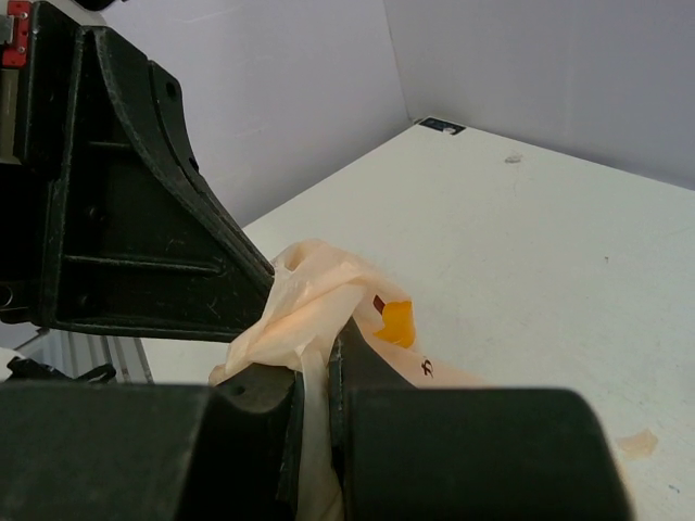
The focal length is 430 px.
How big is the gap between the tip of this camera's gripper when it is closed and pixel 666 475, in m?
0.35

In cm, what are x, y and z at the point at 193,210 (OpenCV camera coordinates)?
(-5.1, -1.9, 14.0)

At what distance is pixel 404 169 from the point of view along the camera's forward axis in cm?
78.6

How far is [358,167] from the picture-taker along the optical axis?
83.8 centimetres

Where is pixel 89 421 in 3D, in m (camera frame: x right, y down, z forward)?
(-0.020, 0.012, 0.032)

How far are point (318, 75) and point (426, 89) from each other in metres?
0.23

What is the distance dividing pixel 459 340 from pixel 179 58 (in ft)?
1.95

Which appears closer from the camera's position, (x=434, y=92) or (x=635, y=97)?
(x=635, y=97)

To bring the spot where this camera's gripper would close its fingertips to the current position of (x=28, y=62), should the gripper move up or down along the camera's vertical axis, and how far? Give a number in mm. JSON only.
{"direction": "up", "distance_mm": 77}

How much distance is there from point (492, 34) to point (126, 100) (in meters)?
0.69

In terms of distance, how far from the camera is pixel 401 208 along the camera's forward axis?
69.7cm

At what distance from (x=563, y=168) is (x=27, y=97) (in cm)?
68.7

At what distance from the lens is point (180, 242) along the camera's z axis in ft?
0.47

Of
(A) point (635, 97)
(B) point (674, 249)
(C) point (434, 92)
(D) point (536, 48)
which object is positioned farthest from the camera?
(C) point (434, 92)

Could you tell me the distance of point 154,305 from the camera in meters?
0.15

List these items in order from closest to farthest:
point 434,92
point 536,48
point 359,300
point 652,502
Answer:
point 359,300 → point 652,502 → point 536,48 → point 434,92

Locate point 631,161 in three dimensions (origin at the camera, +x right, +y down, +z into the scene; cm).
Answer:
(40.8, -15.2, 60.6)

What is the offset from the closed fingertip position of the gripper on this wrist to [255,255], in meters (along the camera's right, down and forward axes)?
(-0.027, -0.021, 0.003)

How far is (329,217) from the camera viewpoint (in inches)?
29.16

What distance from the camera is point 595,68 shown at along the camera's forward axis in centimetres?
57.2

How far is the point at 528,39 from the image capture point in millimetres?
625

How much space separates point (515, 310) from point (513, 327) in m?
0.02

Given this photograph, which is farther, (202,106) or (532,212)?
(202,106)

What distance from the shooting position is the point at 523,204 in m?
0.62

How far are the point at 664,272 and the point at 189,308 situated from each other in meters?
0.52

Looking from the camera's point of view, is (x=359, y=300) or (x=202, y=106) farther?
(x=202, y=106)

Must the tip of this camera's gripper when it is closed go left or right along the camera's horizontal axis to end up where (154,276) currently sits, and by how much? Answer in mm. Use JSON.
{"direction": "left", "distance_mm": 60}
